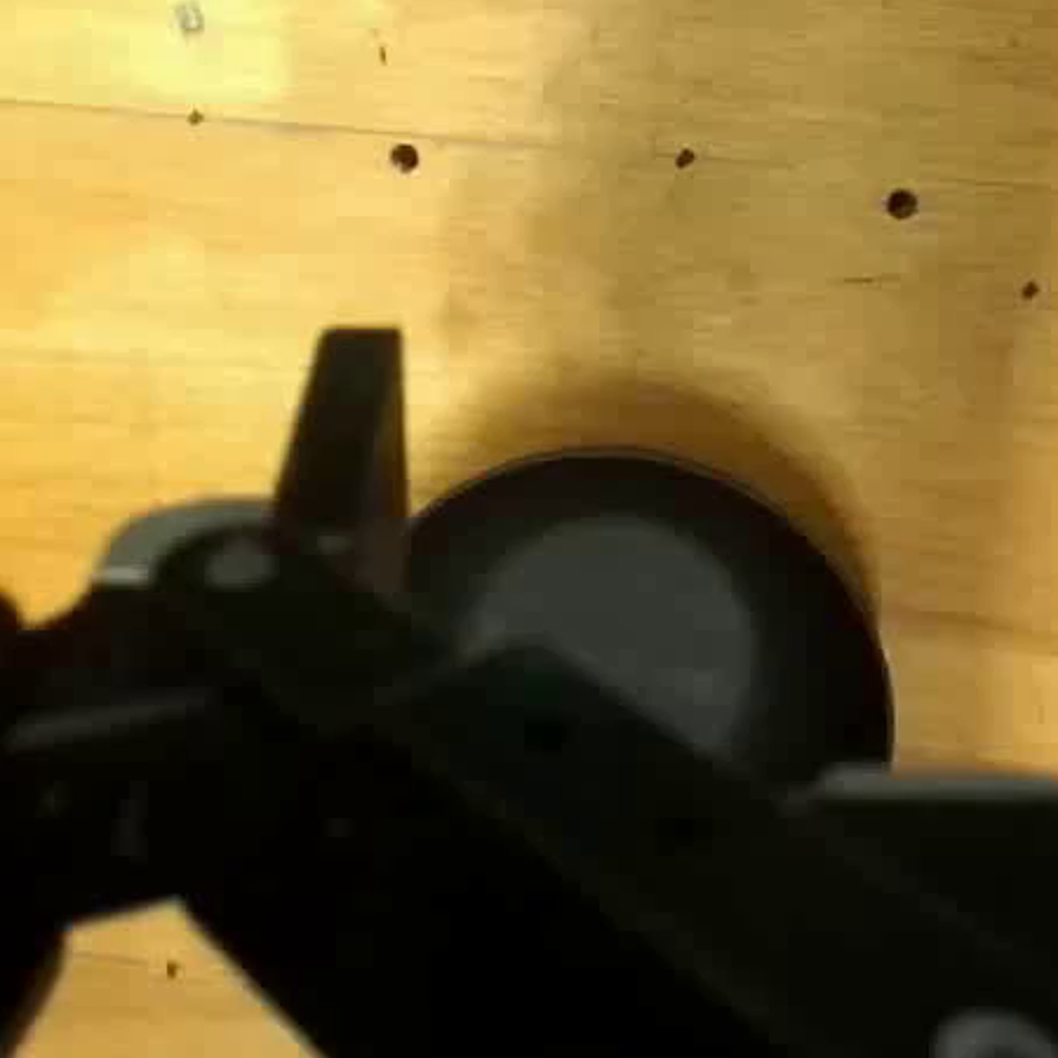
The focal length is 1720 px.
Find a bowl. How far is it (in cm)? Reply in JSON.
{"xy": [678, 617], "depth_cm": 55.9}
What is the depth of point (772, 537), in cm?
53.7
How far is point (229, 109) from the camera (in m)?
0.563
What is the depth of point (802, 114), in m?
0.543
